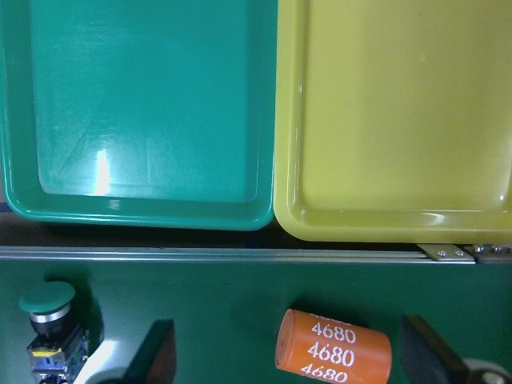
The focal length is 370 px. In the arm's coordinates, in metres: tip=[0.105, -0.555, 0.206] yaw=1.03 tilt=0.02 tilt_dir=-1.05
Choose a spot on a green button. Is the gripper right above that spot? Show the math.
Green button: pixel (45, 298)
Going straight down, the gripper lands at: (272, 223)
Offset right in the image ≈ -0.181 m
Offset up in the image ≈ -0.039 m
Image right, in the arm's axes = (cos(yaw), sin(yaw)) = (cos(1.03), sin(1.03)) = (0.515, 0.857)
Image up, in the arm's axes = (-sin(yaw), cos(yaw)) = (-0.857, 0.515)
Move = offset right × image right + offset up × image up = -0.181 × (0.515, 0.857) + (-0.039) × (-0.857, 0.515) = (-0.060, -0.175) m
Target = tip + move = (0.105, -0.555) + (-0.060, -0.175) = (0.045, -0.730) m
Distance to move = √((-0.060)² + (-0.175)²) = 0.185 m
Lined up (within 0.02 m)? 0.185 ≥ 0.02, so no
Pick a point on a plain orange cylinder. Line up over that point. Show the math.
Plain orange cylinder: pixel (321, 348)
Going straight down, the gripper lands at: (272, 223)
Offset right in the image ≈ 0.034 m
Offset up in the image ≈ -0.078 m
Image right, in the arm's axes = (cos(yaw), sin(yaw)) = (cos(1.03), sin(1.03)) = (0.515, 0.857)
Image up, in the arm's axes = (-sin(yaw), cos(yaw)) = (-0.857, 0.515)
Move = offset right × image right + offset up × image up = 0.034 × (0.515, 0.857) + (-0.078) × (-0.857, 0.515) = (0.084, -0.011) m
Target = tip + move = (0.105, -0.555) + (0.084, -0.011) = (0.189, -0.566) m
Distance to move = √(0.084² + (-0.011)²) = 0.085 m
Lined up before moving (within 0.02 m)? 0.085 ≥ 0.02, so no
